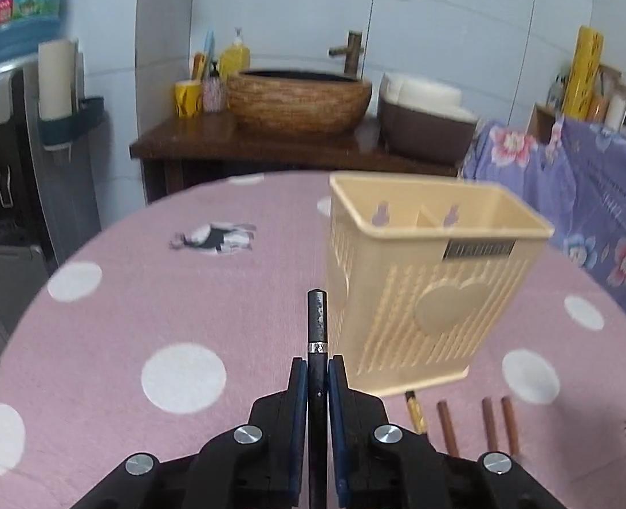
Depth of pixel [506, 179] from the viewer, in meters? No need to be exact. About 0.75 m from the camera.
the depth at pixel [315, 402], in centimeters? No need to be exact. About 11 cm from the camera.
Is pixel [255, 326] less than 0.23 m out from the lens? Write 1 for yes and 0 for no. 0
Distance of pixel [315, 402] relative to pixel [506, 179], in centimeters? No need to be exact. 83 cm
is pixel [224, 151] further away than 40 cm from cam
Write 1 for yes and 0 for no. 1
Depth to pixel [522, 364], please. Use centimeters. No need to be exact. Approximately 30 cm.
